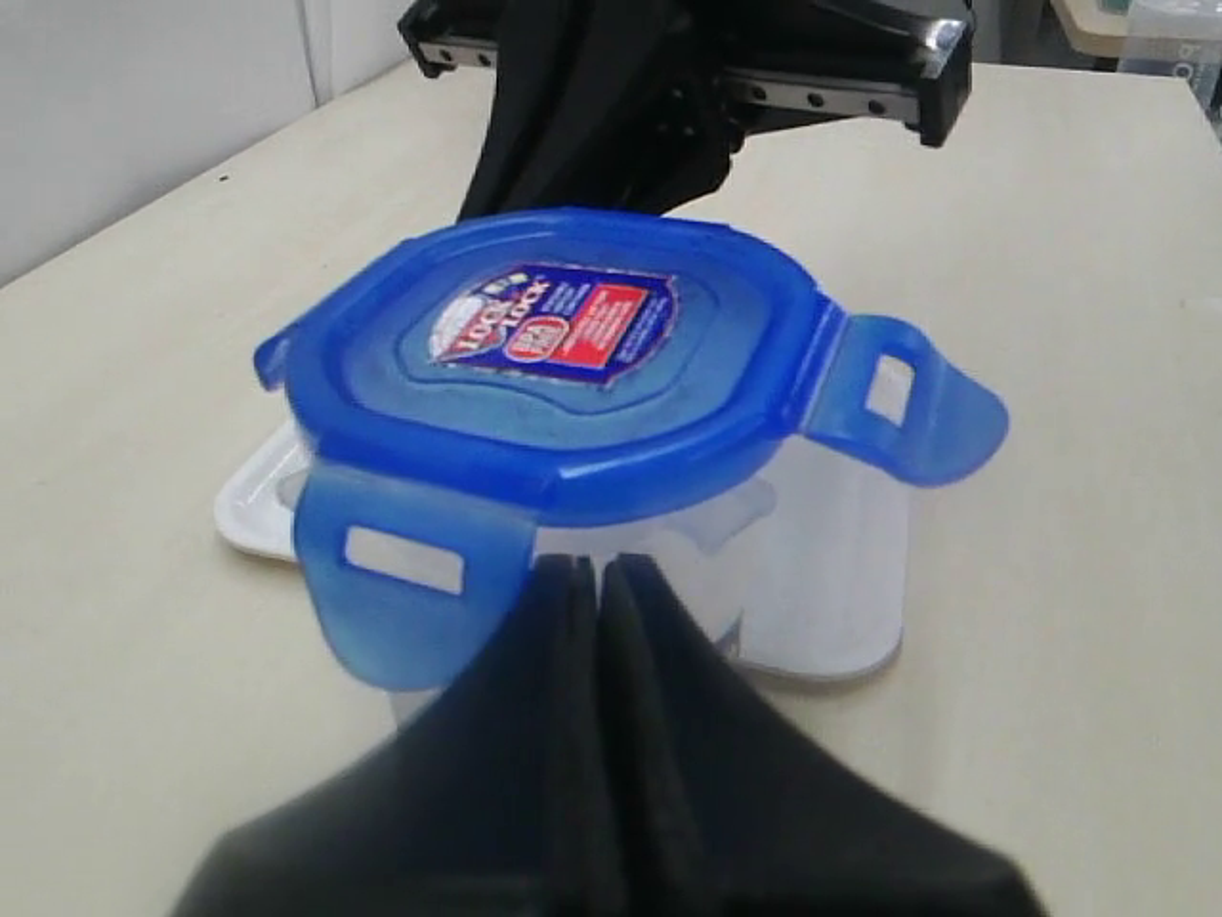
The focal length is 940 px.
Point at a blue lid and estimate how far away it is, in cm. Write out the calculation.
Position in the image: (520, 373)
Opposite edges: (299, 511), (828, 302)
Span in pixels = sqrt((828 - 299)^2 + (511 - 302)^2) = 569 px
Physical span: about 9.1 cm
Depth = focal length * physical span / span in pixels = 940 * 9.1 / 569 = 15.0 cm
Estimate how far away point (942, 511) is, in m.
0.37
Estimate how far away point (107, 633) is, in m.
0.33
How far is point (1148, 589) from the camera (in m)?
0.33
